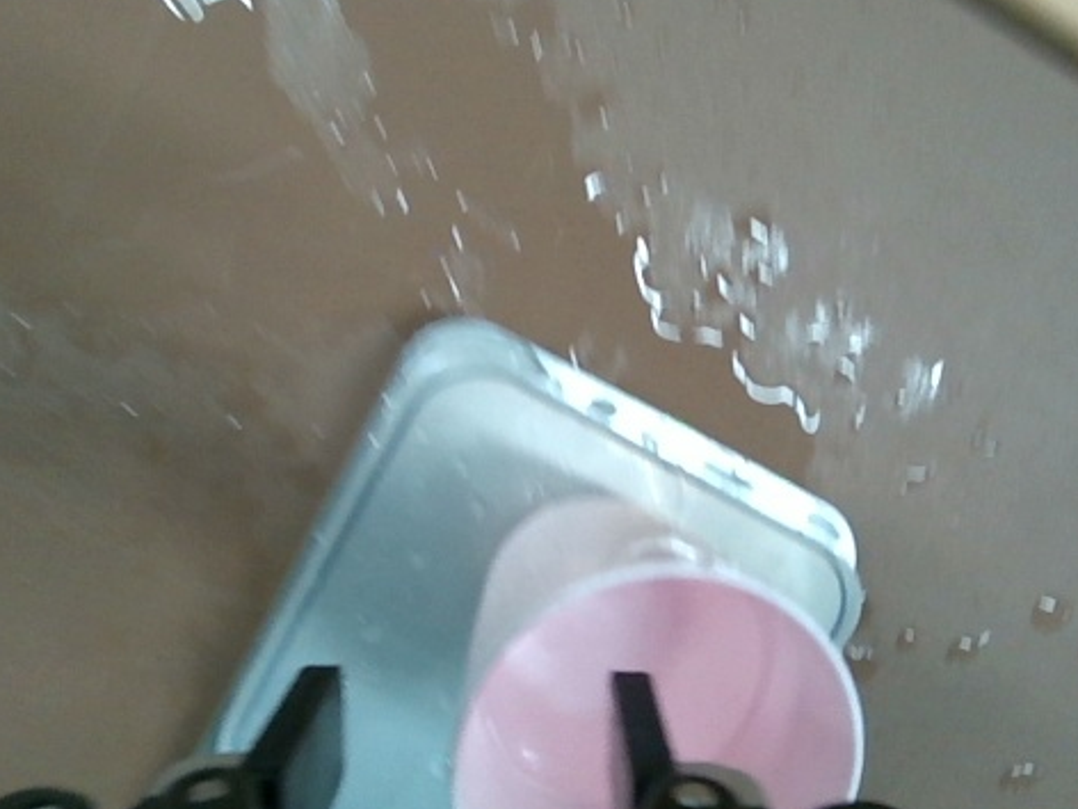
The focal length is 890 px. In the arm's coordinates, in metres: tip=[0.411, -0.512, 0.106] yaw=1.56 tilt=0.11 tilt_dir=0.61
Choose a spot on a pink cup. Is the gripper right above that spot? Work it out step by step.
Pink cup: at (747, 691)
Going straight down, the gripper lands at: (474, 683)
Error right in the image ~ 0.069 m
Error up in the image ~ -0.021 m
Image right, in the arm's axes = (cos(yaw), sin(yaw)) = (cos(1.56), sin(1.56)) = (0.011, 1.000)
Image up, in the arm's axes = (-sin(yaw), cos(yaw)) = (-1.000, 0.011)
Move = error right * image right + error up * image up = 0.069 * (0.011, 1.000) + (-0.021) * (-1.000, 0.011) = (0.022, 0.069) m
Goal = tip + move = (0.411, -0.512) + (0.022, 0.069) = (0.433, -0.443) m
Distance to move = sqrt(0.022**2 + 0.069**2) = 0.072 m
Lined up (within 0.02 m)? 0.072 >= 0.02, so no
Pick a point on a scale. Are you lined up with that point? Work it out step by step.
Scale: at (476, 522)
Going straight down, the gripper lands at: (474, 683)
Error right in the image ~ 0.001 m
Error up in the image ~ 0.022 m
Image right, in the arm's axes = (cos(yaw), sin(yaw)) = (cos(1.56), sin(1.56)) = (0.011, 1.000)
Image up, in the arm's axes = (-sin(yaw), cos(yaw)) = (-1.000, 0.011)
Move = error right * image right + error up * image up = 0.001 * (0.011, 1.000) + 0.022 * (-1.000, 0.011) = (-0.022, 0.001) m
Goal = tip + move = (0.411, -0.512) + (-0.022, 0.001) = (0.389, -0.511) m
Distance to move = sqrt((-0.022)**2 + 0.001**2) = 0.022 m
Lined up (within 0.02 m)? 0.022 >= 0.02, so no
